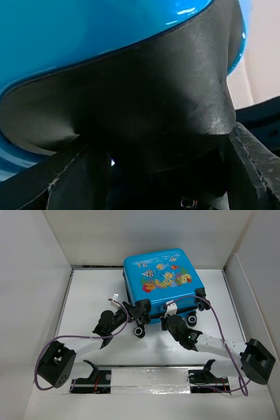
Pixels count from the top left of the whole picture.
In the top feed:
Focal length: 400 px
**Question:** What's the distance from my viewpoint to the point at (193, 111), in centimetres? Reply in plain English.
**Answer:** The camera sees the point at (193, 111) at a depth of 12.0 centimetres.

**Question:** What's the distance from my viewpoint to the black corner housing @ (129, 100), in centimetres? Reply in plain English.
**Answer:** The camera sees the black corner housing @ (129, 100) at a depth of 11.6 centimetres.

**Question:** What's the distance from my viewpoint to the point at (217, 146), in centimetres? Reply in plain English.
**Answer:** The camera sees the point at (217, 146) at a depth of 13.0 centimetres.

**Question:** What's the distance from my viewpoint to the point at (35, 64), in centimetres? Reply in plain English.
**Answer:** The camera sees the point at (35, 64) at a depth of 11.3 centimetres.

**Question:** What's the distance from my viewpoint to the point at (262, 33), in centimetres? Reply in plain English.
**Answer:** The camera sees the point at (262, 33) at a depth of 72.6 centimetres.

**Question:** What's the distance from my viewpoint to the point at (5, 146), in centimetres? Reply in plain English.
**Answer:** The camera sees the point at (5, 146) at a depth of 13.3 centimetres.

